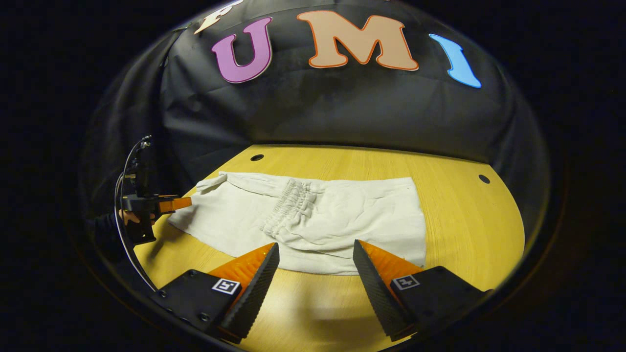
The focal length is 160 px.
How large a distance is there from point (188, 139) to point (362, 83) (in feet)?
2.77

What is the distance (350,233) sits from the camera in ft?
0.74

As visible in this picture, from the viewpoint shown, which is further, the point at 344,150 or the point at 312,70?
the point at 344,150

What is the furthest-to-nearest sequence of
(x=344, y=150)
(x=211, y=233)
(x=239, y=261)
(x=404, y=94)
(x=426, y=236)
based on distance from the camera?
(x=344, y=150) > (x=404, y=94) > (x=211, y=233) > (x=426, y=236) > (x=239, y=261)

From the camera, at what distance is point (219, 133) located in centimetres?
62.2

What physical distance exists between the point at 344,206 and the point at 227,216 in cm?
26.4

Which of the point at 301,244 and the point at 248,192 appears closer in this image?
the point at 301,244

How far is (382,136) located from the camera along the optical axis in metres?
0.48

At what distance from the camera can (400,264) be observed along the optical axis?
0.295 ft

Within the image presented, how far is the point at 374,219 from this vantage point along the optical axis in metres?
0.25

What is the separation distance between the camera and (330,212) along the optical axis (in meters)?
0.29

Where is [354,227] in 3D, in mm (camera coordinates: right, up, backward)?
(66, -87, -238)

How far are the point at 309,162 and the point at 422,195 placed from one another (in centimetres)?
36.4

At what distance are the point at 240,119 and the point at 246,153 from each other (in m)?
0.18

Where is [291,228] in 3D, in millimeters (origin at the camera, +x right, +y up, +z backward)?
(-37, -92, -247)

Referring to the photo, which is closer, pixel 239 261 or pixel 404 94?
pixel 239 261

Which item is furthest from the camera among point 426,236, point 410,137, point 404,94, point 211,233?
point 410,137

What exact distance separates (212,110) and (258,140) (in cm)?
28.9

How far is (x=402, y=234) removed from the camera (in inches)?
7.98

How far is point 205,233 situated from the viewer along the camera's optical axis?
0.27 metres

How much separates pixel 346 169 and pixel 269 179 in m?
0.23

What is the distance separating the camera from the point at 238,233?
0.901 feet

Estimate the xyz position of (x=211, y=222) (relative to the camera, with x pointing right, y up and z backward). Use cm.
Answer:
(-24.3, -11.3, -30.1)
